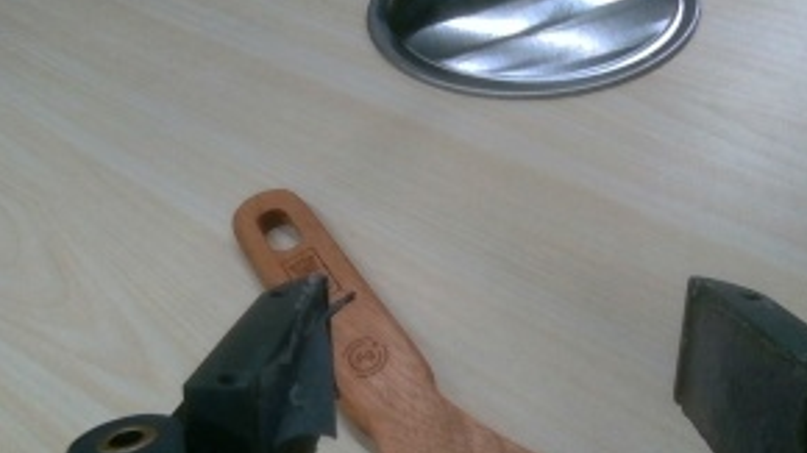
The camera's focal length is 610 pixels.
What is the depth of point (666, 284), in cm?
17.3
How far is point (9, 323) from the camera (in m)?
0.184
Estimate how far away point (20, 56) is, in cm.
28.6
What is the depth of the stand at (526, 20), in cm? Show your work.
Real size ~ 14.2 cm
Edge pixels: (368, 20), (697, 20)
Size in the image = 697 - 368 = 329 px
Depth = focal length * real size / size in the image = 610 * 14.2 / 329 = 26.3 cm
